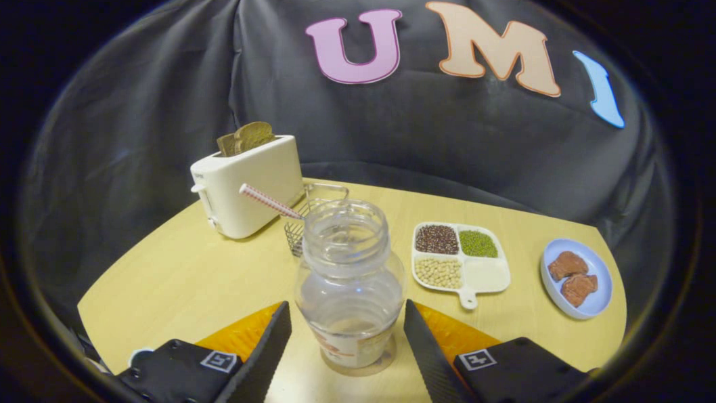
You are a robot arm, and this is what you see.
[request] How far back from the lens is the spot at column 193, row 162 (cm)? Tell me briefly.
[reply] Its depth is about 72.3 centimeters.
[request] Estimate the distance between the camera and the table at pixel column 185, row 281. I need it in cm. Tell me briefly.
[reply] 27.0 centimeters from the camera.
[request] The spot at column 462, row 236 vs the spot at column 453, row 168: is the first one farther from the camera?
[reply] No.
